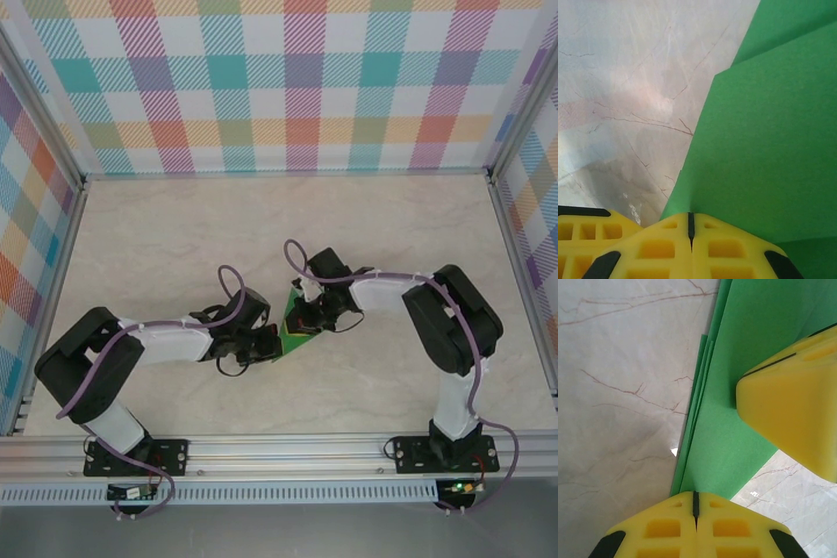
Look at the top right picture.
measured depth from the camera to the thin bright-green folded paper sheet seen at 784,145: 6.2 centimetres.
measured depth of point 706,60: 7.2 centimetres.
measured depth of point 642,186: 12.2 centimetres.
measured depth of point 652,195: 11.9 centimetres.
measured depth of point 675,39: 7.7 centimetres.
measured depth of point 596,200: 17.5 centimetres.
